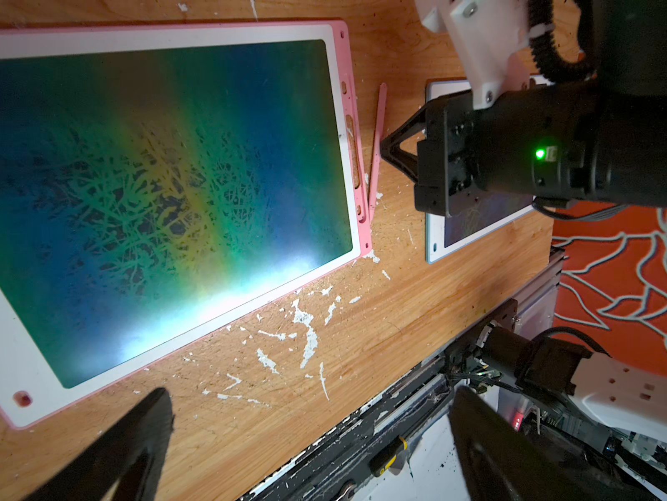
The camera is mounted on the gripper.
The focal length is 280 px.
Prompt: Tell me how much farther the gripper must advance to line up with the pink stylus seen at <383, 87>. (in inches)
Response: 9.0 in from the fingertips.

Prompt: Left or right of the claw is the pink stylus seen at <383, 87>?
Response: From what I can see, right.

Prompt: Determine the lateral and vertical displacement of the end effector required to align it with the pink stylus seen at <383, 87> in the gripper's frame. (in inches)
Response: It's 2.7 in right and 3.6 in up in the gripper's frame.

